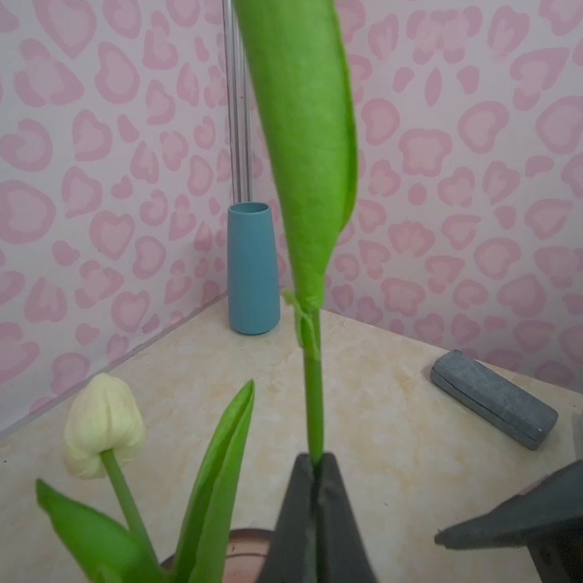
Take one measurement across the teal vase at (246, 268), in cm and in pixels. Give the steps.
Real size ≈ 8.6 cm
Opposite edges: (228, 269), (277, 267)
Apparent size = √((277 - 228)² + (269 - 267)²) = 49 px
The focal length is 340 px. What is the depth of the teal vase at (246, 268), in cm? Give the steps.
Depth = focal length × real size / apparent size = 340 × 8.6 / 49 = 59.7 cm
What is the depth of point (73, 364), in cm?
52.9
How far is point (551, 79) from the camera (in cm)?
48.8
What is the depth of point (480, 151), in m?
0.560
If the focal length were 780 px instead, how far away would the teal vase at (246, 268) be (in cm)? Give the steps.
Depth = focal length × real size / apparent size = 780 × 8.6 / 49 = 136.9 cm
